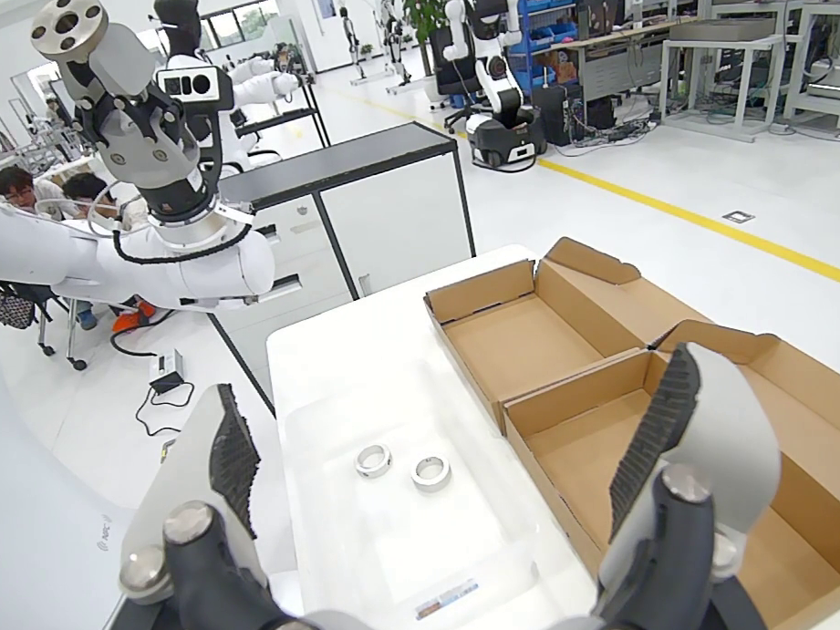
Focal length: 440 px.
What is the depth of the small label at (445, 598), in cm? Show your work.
Physical size: about 6.7 cm
Edge pixels: (416, 615), (476, 582)
Apparent size = sqrt((476 - 416)^2 + (615 - 582)^2) = 68 px
Distance from the camera = focal length * physical size / apparent size = 440 * 6.7 / 68 = 43.4 cm
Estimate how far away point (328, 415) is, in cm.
67.9
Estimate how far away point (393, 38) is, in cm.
506.9
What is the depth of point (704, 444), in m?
0.079
